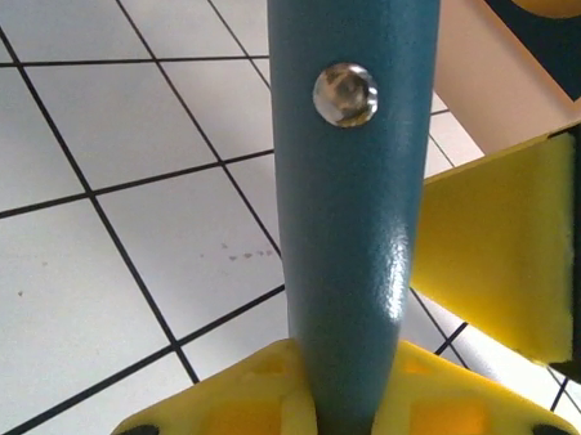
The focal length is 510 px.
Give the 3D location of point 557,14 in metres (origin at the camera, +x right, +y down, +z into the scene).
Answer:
(0.328, -0.250, 0.590)

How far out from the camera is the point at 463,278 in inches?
3.29

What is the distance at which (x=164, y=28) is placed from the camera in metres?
0.418

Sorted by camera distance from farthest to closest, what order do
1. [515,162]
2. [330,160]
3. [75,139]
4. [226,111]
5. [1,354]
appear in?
[226,111] > [75,139] > [1,354] > [515,162] > [330,160]

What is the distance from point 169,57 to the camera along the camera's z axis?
0.402 metres

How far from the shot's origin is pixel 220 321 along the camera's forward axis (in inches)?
11.90

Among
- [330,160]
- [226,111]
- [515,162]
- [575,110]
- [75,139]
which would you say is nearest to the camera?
[330,160]

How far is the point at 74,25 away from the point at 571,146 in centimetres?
37.5

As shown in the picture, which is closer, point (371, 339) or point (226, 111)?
point (371, 339)

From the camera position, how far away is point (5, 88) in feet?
1.005

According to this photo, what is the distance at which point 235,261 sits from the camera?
1.081ft

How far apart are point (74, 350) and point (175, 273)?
7.0cm

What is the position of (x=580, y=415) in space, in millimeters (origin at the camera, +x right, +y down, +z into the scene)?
(256, 175, 443)

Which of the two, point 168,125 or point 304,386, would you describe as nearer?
point 304,386

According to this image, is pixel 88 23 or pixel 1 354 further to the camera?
pixel 88 23

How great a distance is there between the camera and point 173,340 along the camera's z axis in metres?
0.280

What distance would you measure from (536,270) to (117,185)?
279 mm

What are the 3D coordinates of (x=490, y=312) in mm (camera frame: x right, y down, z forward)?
(32, 15, 80)

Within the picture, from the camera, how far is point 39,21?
0.349m

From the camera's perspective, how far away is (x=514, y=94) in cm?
64.3

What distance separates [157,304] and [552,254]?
245mm

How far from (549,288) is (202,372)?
23.5cm

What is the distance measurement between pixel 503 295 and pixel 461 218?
0.046 feet
